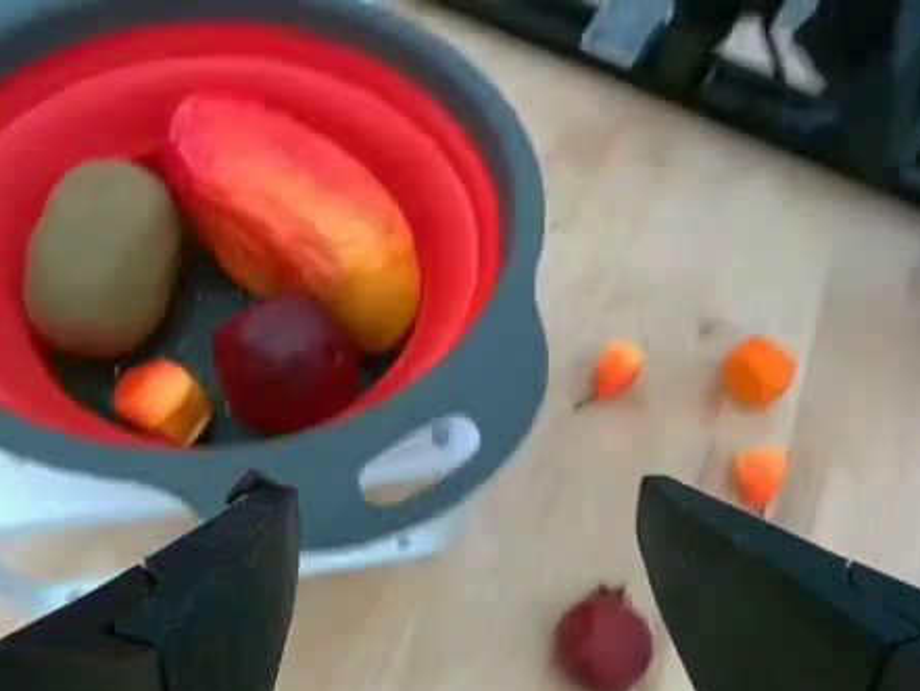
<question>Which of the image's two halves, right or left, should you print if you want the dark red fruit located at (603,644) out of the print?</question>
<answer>left</answer>
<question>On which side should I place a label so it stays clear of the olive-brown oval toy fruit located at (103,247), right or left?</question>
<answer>right</answer>
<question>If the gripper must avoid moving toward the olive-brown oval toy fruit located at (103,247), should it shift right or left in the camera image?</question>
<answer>right</answer>
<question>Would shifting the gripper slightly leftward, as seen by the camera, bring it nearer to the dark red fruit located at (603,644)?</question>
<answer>no</answer>
